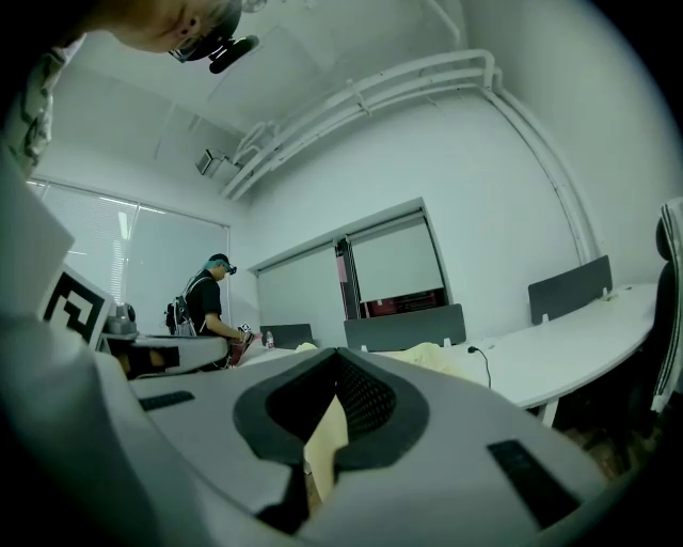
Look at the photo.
Camera-to-point at (260, 224) range?
A. 1.11 metres B. 0.62 metres C. 1.96 metres
Answer:
C
Range to the point at (294, 171)?
A. 1.76 metres B. 3.20 metres C. 5.80 metres D. 10.52 metres
Answer:
A
What is the Euclidean distance between the point at (388, 125) and the point at (352, 245)?
A. 2.19 metres B. 6.95 metres C. 3.90 metres D. 1.23 metres
Answer:
D
Which object, the point at (388, 125) or the point at (351, 130), has more distance to the camera?
A. the point at (388, 125) B. the point at (351, 130)
Answer:
B
How far does the point at (260, 224) sit from the point at (351, 130)?
A. 2.36 metres B. 1.57 metres
Answer:
B
Give the depth of the point at (224, 199) relative to the camera.
A. 1.87 metres B. 3.91 metres C. 8.20 metres
Answer:
A
